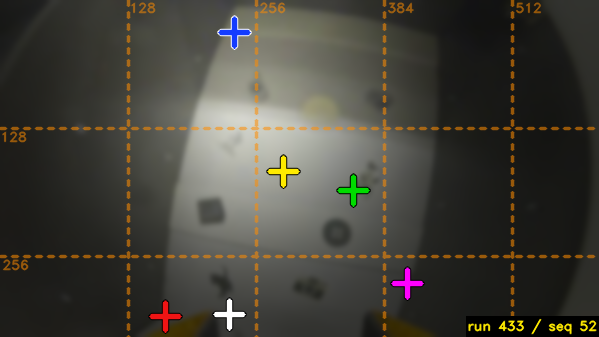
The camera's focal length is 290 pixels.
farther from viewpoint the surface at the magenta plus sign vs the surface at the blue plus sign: The surface at the blue plus sign
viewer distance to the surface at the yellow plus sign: 36.9 centimeters
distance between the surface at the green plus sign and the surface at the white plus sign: 25.4 centimeters
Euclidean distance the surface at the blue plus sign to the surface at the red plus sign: 52.2 centimeters
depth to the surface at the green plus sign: 36.3 centimeters
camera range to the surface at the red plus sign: 33.0 centimeters
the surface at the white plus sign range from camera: 33.0 centimeters
